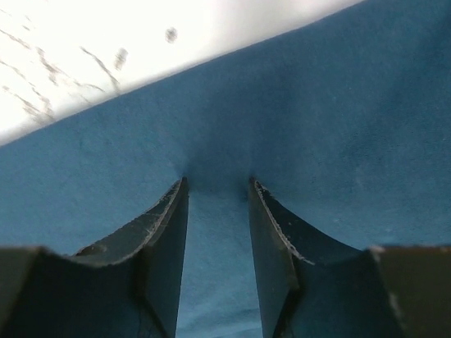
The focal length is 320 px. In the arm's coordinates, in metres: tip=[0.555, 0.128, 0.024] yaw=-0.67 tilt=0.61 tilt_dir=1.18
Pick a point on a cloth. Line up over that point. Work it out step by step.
Cloth: at (353, 112)
Going straight down, the gripper lands at: (219, 182)
Offset right in the image ≈ 0.057 m
Offset up in the image ≈ 0.036 m
Image right, in the arm's axes = (cos(yaw), sin(yaw)) = (cos(-0.67), sin(-0.67)) = (0.784, -0.621)
Image up, in the arm's axes = (-sin(yaw), cos(yaw)) = (0.621, 0.784)
Move = offset right · image right + offset up · image up = 0.057 · (0.784, -0.621) + 0.036 · (0.621, 0.784) = (0.067, -0.007) m
Goal = tip + move = (0.555, 0.128) + (0.067, -0.007) = (0.622, 0.121) m
Distance to move = √(0.067² + (-0.007)²) = 0.067 m
Already lined up (within 0.02 m)? 0.067 ≥ 0.02, so no
